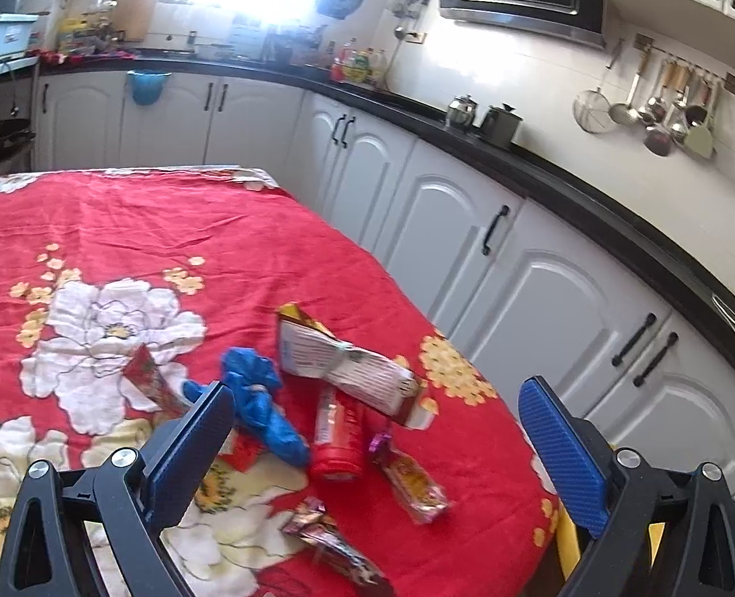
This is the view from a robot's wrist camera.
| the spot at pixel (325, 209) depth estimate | 138.6 centimeters. |
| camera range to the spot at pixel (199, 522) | 15.8 centimeters. |
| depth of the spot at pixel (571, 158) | 105.5 centimeters. |
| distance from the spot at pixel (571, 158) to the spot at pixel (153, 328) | 134.1 centimeters. |
